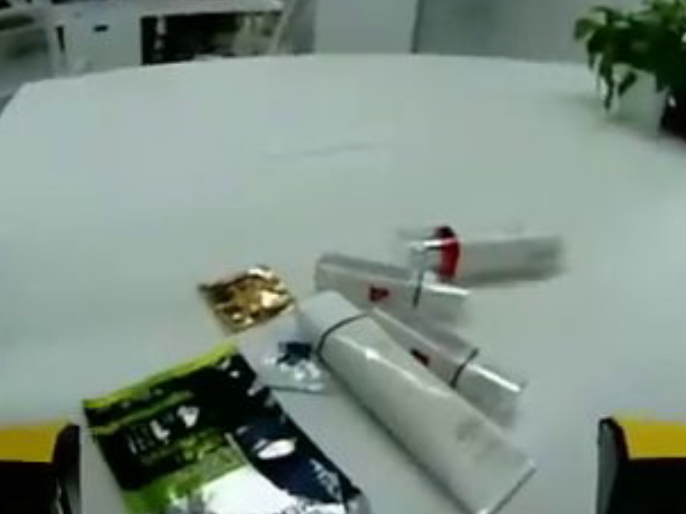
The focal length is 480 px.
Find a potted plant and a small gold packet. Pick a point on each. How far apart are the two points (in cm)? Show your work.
Potted plant: at (650, 55), depth ≈ 84.2 cm
Small gold packet: at (247, 297), depth ≈ 37.9 cm
Difference across the image ≈ 84.2 cm
Depth difference = 84.2 − 37.9 = 46.3 cm
Straight-line distance = √(difference across the image² + depth difference²) = √(84.2² + 46.3²) = 96.1 cm
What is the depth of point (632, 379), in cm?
31.3
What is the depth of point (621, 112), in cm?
99.7
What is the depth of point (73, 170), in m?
0.56
